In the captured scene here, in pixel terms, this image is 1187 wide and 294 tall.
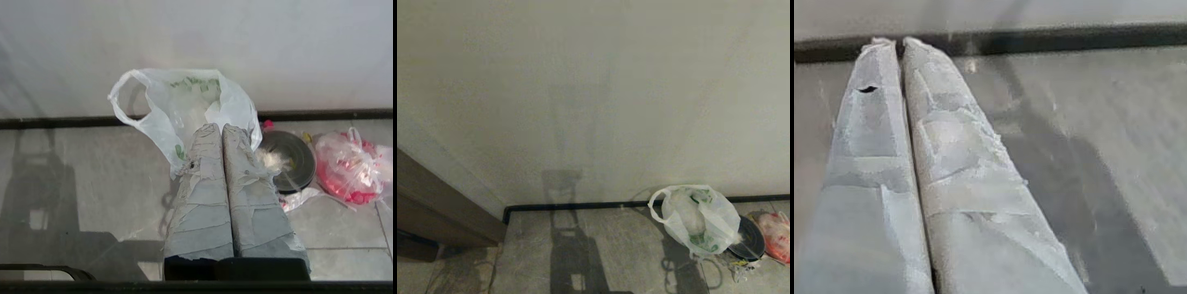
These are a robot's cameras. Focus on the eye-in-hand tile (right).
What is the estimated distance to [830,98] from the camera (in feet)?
2.520

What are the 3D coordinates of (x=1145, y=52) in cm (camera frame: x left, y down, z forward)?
(-20.3, -13.1, 87.7)

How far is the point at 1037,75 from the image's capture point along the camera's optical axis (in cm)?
83.1

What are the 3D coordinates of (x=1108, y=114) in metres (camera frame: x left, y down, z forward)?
(-0.145, -0.044, 0.828)

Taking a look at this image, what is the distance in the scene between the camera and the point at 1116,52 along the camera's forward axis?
86.9 cm

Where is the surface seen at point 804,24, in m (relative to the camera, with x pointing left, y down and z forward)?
(0.231, -0.153, 0.717)

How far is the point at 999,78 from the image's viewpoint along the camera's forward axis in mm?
819

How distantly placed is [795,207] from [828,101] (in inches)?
5.88

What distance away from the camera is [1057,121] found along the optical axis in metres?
0.811

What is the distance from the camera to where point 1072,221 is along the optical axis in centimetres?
76.2

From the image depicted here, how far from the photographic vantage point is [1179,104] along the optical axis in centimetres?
85.4

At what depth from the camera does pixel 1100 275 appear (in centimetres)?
74.4

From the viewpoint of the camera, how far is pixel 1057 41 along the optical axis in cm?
84.2
